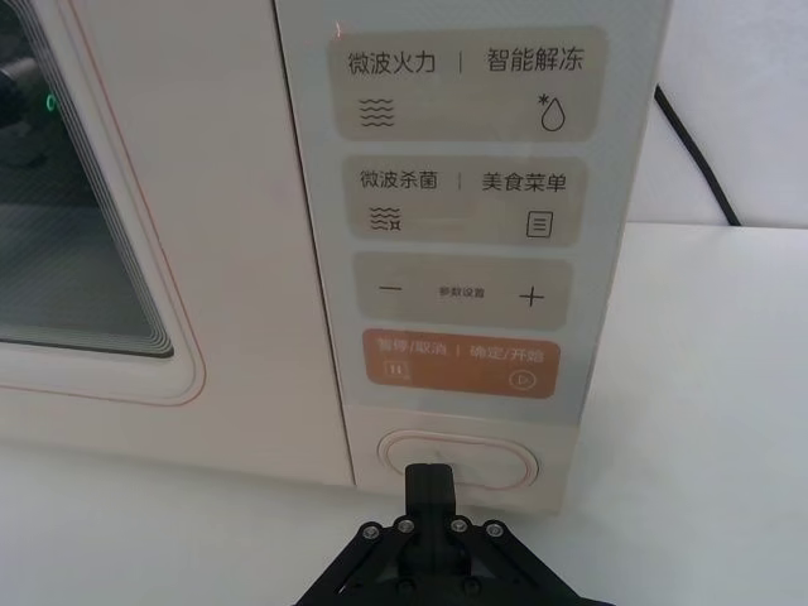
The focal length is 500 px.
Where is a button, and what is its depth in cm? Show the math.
Pixel: (489, 463)
Opposite edges: (378, 450), (537, 469)
Span in the image = sqrt((537 - 378)**2 + (469 - 450)**2) = 160 px
True span ~ 5.9 cm
Distance from the camera = focal length * true span / span in the image = 500 * 5.9 / 160 = 18.4 cm
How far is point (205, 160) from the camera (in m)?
0.13
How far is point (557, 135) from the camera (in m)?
0.11
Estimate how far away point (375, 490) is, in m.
0.20
